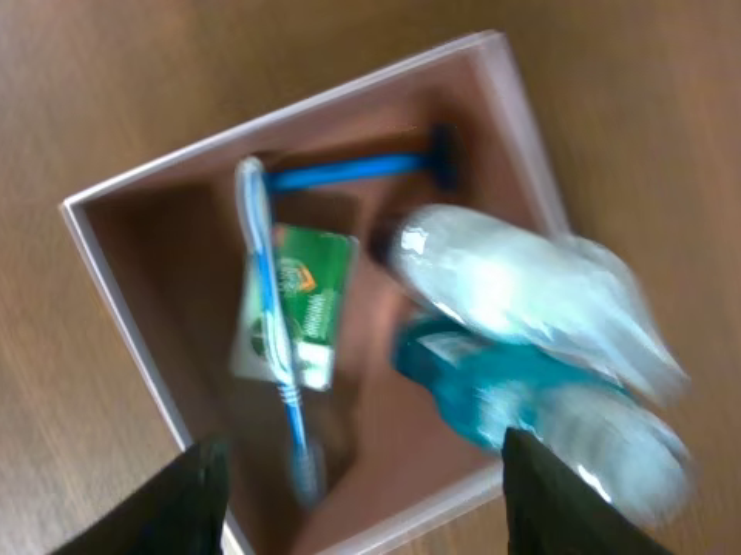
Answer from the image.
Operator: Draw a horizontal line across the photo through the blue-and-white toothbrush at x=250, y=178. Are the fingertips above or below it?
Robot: below
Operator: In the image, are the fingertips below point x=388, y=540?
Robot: no
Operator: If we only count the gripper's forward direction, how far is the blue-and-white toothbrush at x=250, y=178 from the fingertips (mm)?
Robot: 204 millimeters
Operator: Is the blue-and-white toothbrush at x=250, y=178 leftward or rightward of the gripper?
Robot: left
